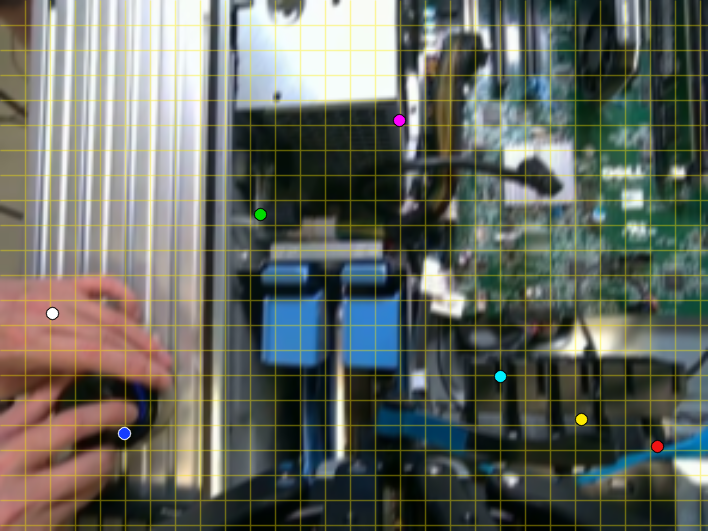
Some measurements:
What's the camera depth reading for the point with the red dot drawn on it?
20.1 cm
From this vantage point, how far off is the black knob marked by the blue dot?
30.4 cm
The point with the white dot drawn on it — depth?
28.3 cm
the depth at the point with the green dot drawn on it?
18.6 cm
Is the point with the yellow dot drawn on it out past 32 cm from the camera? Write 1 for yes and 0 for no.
0
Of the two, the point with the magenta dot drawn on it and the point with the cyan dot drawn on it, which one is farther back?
The point with the cyan dot drawn on it
